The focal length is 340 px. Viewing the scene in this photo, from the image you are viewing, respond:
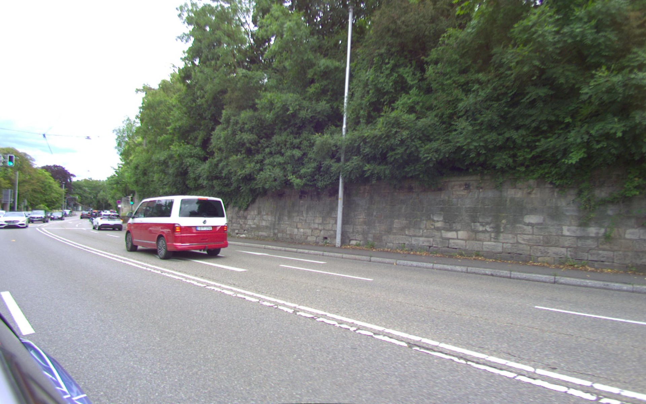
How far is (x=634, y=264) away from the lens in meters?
7.85

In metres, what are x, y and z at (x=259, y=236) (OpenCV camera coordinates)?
(-3.00, 1.78, 17.37)

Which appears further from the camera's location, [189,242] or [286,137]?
[286,137]

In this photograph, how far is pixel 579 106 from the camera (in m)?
8.02

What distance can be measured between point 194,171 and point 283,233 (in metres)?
8.36

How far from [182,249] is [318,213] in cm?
671

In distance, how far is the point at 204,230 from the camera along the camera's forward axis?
9209mm

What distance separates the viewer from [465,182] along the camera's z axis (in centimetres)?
1054

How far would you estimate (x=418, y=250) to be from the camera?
11.3 metres

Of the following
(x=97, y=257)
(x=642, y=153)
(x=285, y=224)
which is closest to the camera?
(x=642, y=153)

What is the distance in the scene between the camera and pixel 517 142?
35.6ft

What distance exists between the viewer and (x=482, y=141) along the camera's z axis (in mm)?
9316

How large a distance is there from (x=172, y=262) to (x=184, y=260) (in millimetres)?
1674

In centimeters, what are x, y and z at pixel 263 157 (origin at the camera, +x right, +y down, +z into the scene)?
(-263, -203, 1616)

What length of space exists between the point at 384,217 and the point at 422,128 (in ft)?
11.6

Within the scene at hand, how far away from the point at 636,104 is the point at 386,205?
7090 millimetres

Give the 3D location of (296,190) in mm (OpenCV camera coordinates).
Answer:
(-926, -424, 14447)

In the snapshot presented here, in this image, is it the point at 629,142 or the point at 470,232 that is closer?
the point at 629,142

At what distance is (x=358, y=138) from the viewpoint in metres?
11.7

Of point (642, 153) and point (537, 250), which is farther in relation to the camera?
point (537, 250)

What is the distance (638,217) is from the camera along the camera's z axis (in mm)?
7869

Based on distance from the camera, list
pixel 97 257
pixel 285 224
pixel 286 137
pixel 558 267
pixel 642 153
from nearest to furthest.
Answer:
1. pixel 642 153
2. pixel 558 267
3. pixel 97 257
4. pixel 286 137
5. pixel 285 224

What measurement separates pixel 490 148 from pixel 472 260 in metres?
3.26
